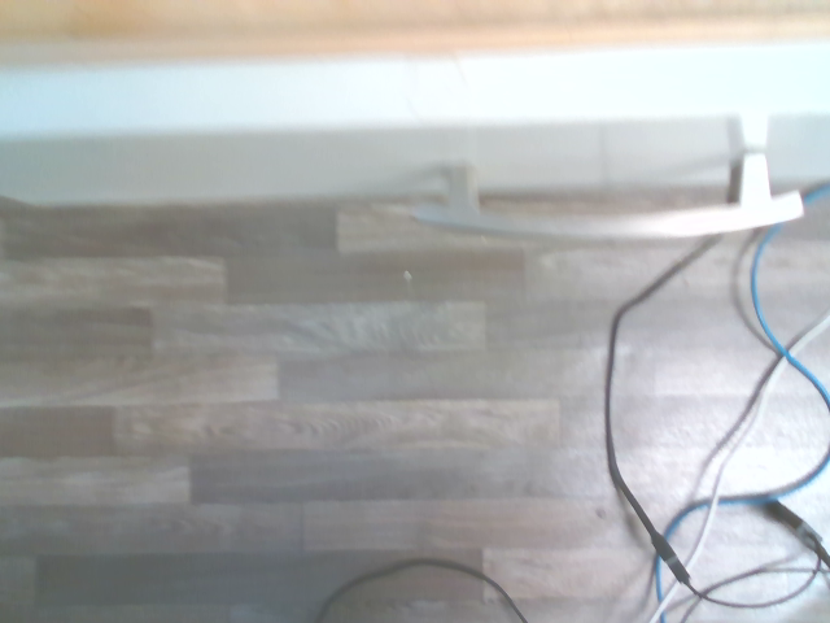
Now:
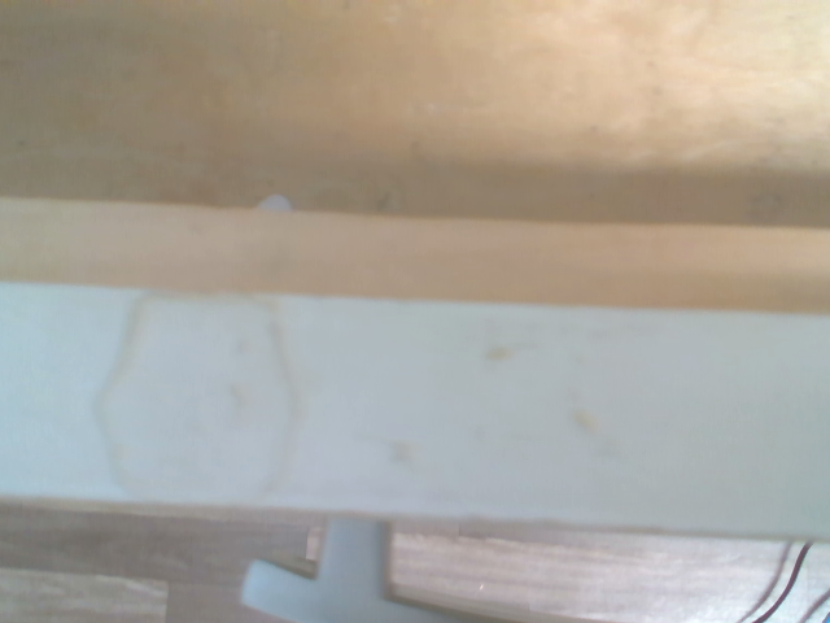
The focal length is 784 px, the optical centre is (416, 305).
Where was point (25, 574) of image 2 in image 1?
[101, 262]
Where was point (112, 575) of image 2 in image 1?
[176, 256]
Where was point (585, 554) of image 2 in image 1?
[567, 207]
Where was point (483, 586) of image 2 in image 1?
[484, 239]
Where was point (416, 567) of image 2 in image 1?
[429, 230]
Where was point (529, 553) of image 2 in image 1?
[521, 210]
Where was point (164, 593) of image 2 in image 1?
[221, 266]
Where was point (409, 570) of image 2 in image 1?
[423, 233]
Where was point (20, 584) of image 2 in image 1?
[98, 270]
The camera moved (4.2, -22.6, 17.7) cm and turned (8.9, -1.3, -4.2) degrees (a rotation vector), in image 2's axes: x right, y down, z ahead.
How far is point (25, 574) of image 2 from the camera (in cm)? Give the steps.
Match in image 1: (101, 262)
Lens distortion: small
Corrected for the turn = (101, 262) rotated by (-8.9, 1.3, 4.2) degrees = (121, 362)
Shift in y = 362 - 574 = -212 px
Pixels from centre = 362 - 305 = 57 px
Depth = (focal length * move down - pixels from centre * move ahead) / shift = (784 * (-22.6) - 57 * 17.7) / (-212) = (-17718.4 - 1008.9) / (-212) = -18727.3 / (-212) = 88.3 cm
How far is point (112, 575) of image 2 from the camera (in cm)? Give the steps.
Match in image 1: (176, 256)
Lens distortion: small
Corrected for the turn = (176, 256) rotated by (-8.9, 1.3, 4.2) degrees = (195, 361)
Shift in y = 361 - 575 = -214 px
Pixels from centre = 361 - 305 = 56 px
Depth = (focal length * move down - pixels from centre * move ahead) / shift = (784 * (-22.6) - 56 * 17.7) / (-214) = (-17718.4 - 991.2) / (-214) = -18709.6 / (-214) = 87.4 cm
